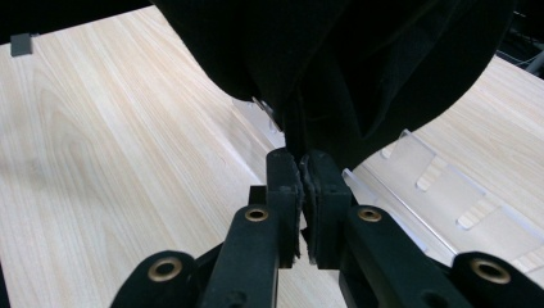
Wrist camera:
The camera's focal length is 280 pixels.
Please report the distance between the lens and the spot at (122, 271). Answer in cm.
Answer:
Roughly 20.4 cm from the viewpoint.
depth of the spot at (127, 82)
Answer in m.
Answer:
Around 0.321 m.
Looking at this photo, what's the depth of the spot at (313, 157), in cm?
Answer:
The camera is 9.9 cm from the spot at (313, 157).
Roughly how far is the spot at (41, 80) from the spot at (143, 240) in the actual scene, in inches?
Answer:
That's roughly 9.5 in.
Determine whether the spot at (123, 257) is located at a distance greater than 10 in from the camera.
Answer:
No.
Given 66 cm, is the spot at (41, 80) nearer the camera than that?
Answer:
Yes.
